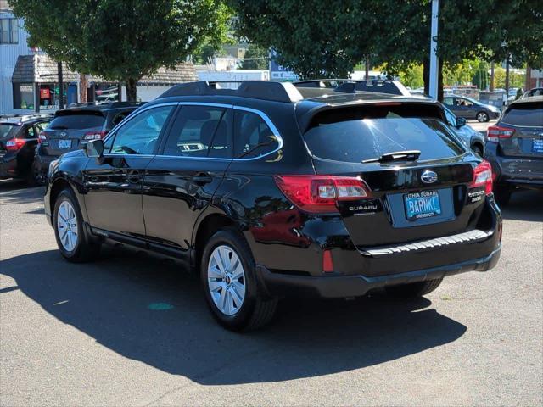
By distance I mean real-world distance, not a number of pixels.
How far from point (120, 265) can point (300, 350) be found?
3174 millimetres

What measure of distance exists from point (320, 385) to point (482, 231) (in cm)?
192

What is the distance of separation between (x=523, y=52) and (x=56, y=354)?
14283 mm

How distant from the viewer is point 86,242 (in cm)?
768

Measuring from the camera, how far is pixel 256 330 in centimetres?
560

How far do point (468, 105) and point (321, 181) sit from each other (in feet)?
137

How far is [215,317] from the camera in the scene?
5738mm

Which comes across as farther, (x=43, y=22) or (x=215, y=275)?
(x=43, y=22)

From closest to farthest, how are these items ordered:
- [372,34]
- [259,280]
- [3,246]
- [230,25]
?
[259,280] < [3,246] < [372,34] < [230,25]

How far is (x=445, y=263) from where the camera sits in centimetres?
531

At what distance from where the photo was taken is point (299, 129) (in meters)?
5.23

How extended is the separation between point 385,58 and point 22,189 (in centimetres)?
851

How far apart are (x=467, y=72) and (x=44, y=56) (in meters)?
24.2

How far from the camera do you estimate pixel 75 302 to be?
646cm

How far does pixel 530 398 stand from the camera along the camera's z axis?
14.6ft

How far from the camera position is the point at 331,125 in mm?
5297

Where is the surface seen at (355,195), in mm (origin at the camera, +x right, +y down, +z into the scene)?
(567, -55, 4949)

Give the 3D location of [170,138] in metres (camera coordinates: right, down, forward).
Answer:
(-0.88, -0.57, 6.41)

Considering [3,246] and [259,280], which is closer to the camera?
[259,280]

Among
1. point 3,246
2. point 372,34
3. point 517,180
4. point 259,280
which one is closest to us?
point 259,280

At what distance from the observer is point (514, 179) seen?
1097 centimetres

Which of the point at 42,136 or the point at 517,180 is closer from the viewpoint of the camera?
the point at 517,180

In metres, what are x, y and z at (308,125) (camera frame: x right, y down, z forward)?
(0.26, -0.56, 5.24)
